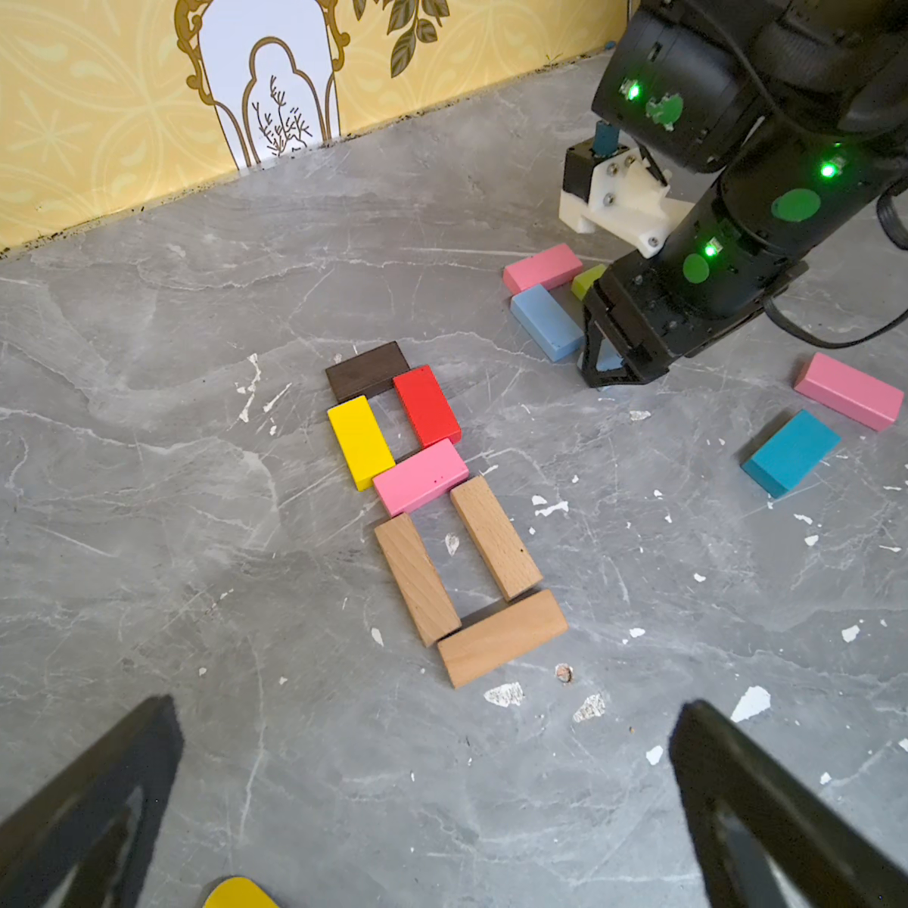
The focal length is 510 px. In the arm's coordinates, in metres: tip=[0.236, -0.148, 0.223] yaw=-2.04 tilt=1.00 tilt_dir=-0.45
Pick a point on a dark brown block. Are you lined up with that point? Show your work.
Dark brown block: at (359, 376)
Spot straight below the gripper: (427, 745)
Offset right in the picture ≈ -0.049 m
Offset up in the picture ≈ 0.226 m
Picture right, in the arm's axes = (cos(yaw), sin(yaw)) = (cos(-2.04), sin(-2.04)) = (-0.452, -0.892)
Picture up, in the arm's axes = (-sin(yaw), cos(yaw)) = (0.892, -0.452)
Move = offset right * picture right + offset up * picture up = -0.049 * (-0.452, -0.892) + 0.226 * (0.892, -0.452) = (0.224, -0.058) m
New position = tip + move = (0.236, -0.148) + (0.224, -0.058) = (0.460, -0.206) m
Length of the move = sqrt(0.224^2 + (-0.058)^2) = 0.231 m
Lined up (within 0.02 m)? 0.231 >= 0.02, so no
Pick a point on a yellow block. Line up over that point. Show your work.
Yellow block: at (353, 421)
Spot straight below the gripper: (427, 745)
Offset right in the picture ≈ -0.051 m
Offset up in the picture ≈ 0.189 m
Picture right, in the arm's axes = (cos(yaw), sin(yaw)) = (cos(-2.04), sin(-2.04)) = (-0.452, -0.892)
Picture up, in the arm's axes = (-sin(yaw), cos(yaw)) = (0.892, -0.452)
Move = offset right * picture right + offset up * picture up = -0.051 * (-0.452, -0.892) + 0.189 * (0.892, -0.452) = (0.192, -0.040) m
New position = tip + move = (0.236, -0.148) + (0.192, -0.040) = (0.428, -0.188) m
Length of the move = sqrt(0.192^2 + (-0.040)^2) = 0.196 m
Lined up to begin with (within 0.02 m)? 0.196 >= 0.02, so no
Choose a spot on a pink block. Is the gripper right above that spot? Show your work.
Pink block: at (858, 395)
Spot straight below the gripper: (427, 745)
Offset right in the picture ≈ 0.303 m
Offset up in the picture ≈ 0.198 m
Picture right, in the arm's axes = (cos(yaw), sin(yaw)) = (cos(-2.04), sin(-2.04)) = (-0.452, -0.892)
Picture up, in the arm's axes = (-sin(yaw), cos(yaw)) = (0.892, -0.452)
Move = offset right * picture right + offset up * picture up = 0.303 * (-0.452, -0.892) + 0.198 * (0.892, -0.452) = (0.040, -0.360) m
New position = tip + move = (0.236, -0.148) + (0.040, -0.360) = (0.276, -0.508) m
Length of the move = sqrt(0.040^2 + (-0.360)^2) = 0.362 m
Lined up (within 0.02 m)? 0.362 >= 0.02, so no
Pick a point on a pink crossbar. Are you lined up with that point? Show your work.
Pink crossbar: at (555, 266)
Spot straight below the gripper: (427, 745)
Offset right in the picture ≈ 0.110 m
Offset up in the picture ≈ 0.324 m
Picture right, in the arm's axes = (cos(yaw), sin(yaw)) = (cos(-2.04), sin(-2.04)) = (-0.452, -0.892)
Picture up, in the arm's axes = (-sin(yaw), cos(yaw)) = (0.892, -0.452)
Move = offset right * picture right + offset up * picture up = 0.110 * (-0.452, -0.892) + 0.324 * (0.892, -0.452) = (0.239, -0.245) m
New position = tip + move = (0.236, -0.148) + (0.239, -0.245) = (0.475, -0.393) m
Length of the move = sqrt(0.239^2 + (-0.245)^2) = 0.342 m
Lined up (within 0.02 m)? 0.342 >= 0.02, so no
